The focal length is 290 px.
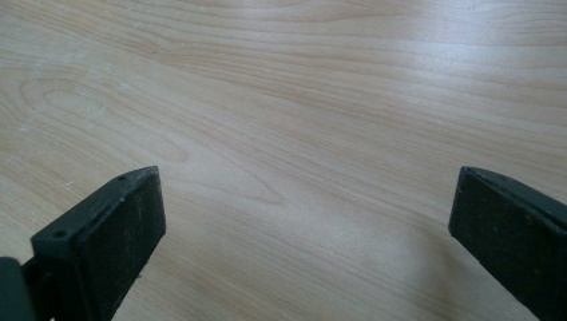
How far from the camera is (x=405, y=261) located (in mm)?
98

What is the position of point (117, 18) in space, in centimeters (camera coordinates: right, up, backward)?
(-11.4, 9.7, -19.8)

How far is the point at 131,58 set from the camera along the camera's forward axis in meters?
0.173

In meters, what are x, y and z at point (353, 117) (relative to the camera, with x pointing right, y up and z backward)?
(0.032, 0.020, -0.132)

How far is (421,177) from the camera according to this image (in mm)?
114

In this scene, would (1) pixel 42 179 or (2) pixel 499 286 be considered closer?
(2) pixel 499 286

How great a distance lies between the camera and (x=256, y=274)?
102 mm

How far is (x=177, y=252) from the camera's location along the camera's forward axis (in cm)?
10.9

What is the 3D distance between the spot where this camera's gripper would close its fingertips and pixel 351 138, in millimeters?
30

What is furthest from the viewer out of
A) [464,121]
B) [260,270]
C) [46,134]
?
[46,134]

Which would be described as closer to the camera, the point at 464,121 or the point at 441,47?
the point at 464,121

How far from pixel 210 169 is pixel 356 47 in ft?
0.330

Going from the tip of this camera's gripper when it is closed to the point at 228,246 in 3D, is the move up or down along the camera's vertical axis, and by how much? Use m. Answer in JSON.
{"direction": "down", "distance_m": 0.026}

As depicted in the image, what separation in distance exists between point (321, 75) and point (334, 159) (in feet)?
0.166

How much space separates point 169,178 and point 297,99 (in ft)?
0.228

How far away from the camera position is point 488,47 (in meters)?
0.146

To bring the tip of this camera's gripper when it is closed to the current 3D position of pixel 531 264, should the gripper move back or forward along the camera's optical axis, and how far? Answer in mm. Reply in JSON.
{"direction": "back", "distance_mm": 48}

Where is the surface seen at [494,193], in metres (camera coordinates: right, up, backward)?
(0.053, -0.008, -0.072)

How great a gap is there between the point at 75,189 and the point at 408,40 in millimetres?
179

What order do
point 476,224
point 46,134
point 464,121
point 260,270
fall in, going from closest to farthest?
point 476,224
point 260,270
point 464,121
point 46,134

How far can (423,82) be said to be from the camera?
0.454ft

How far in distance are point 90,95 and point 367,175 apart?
0.152 metres

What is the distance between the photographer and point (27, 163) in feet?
0.456

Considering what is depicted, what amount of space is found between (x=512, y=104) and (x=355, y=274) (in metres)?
0.103

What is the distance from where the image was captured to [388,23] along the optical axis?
0.164 meters

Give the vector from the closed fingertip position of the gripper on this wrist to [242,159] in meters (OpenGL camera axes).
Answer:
(-0.026, 0.007, -0.015)

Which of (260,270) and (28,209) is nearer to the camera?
(260,270)
